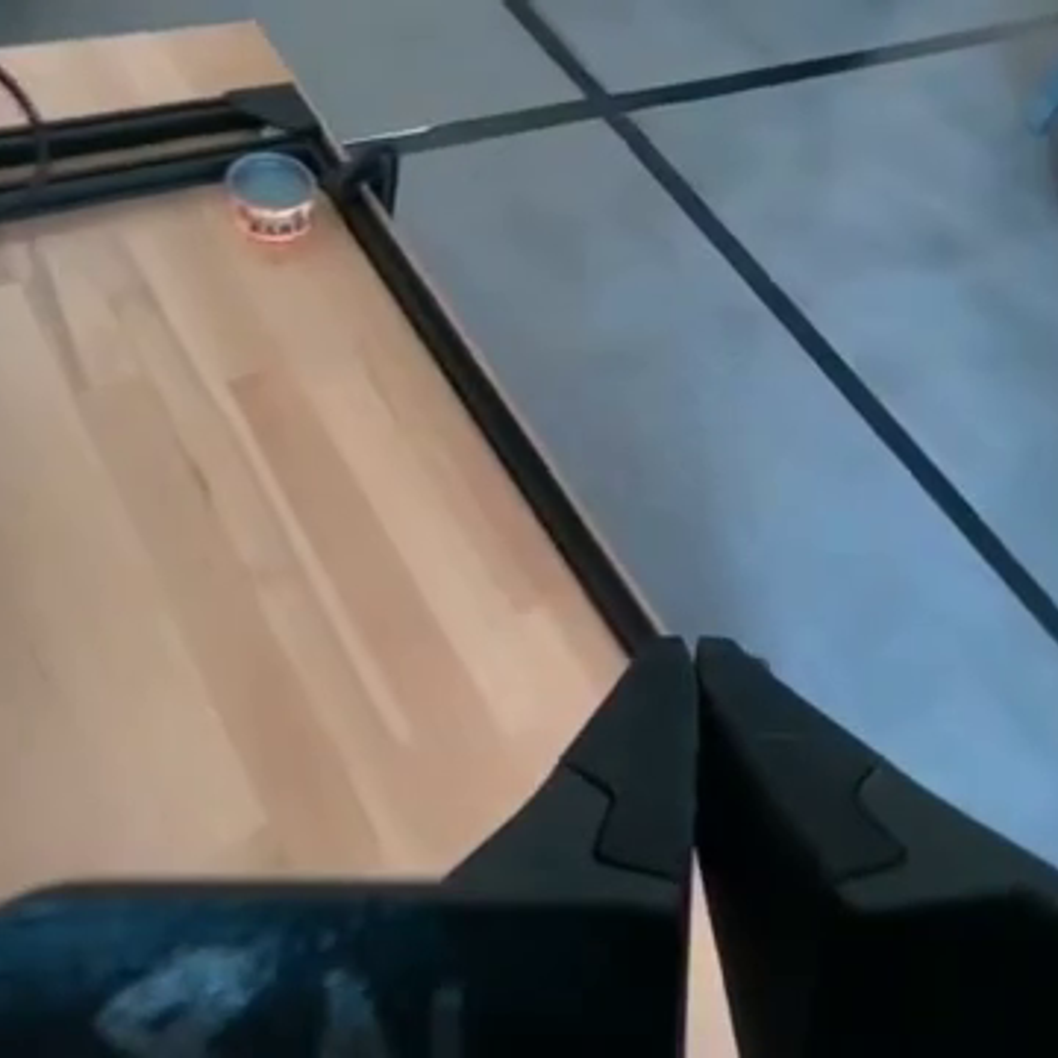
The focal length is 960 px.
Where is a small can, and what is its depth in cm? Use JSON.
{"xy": [271, 186], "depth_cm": 73.1}
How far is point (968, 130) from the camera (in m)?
2.800
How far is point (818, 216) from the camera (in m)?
2.392
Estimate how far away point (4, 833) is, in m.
0.484
